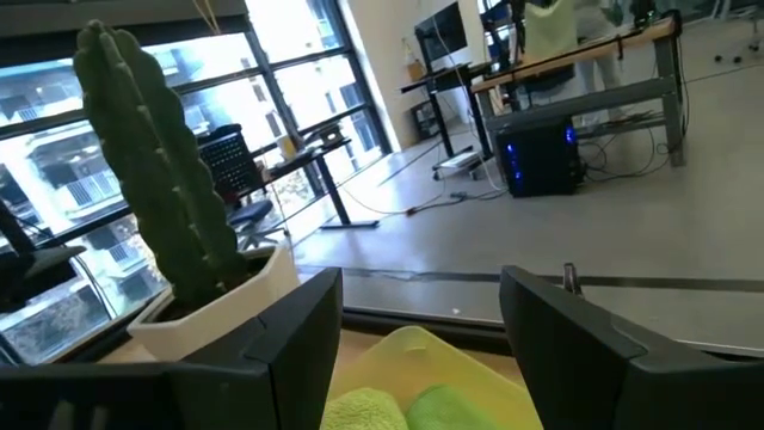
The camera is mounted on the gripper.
Is the green towel @ [364, 410] further left than the gripper is? (Y/N)
Answer:
Y.
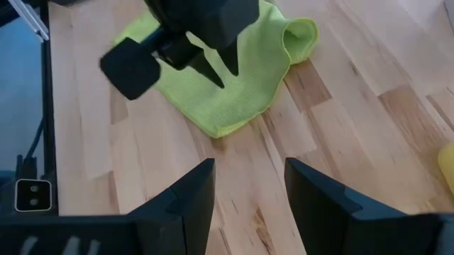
Is the yellow roll further left than the gripper is? (Y/N)
Answer:
N.
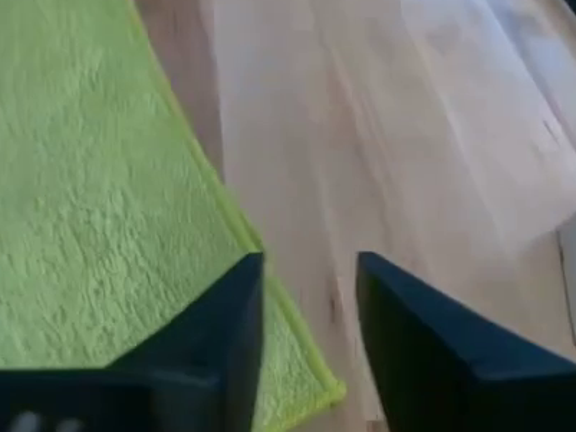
Is the green towel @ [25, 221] further left than the gripper is? (Y/N)
Answer:
Y.
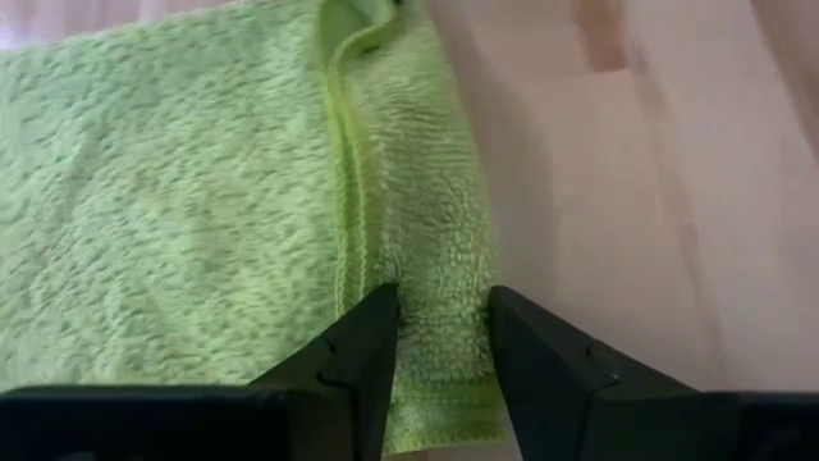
Is the green towel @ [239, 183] further left than the gripper is? (Y/N)
Answer:
Y.
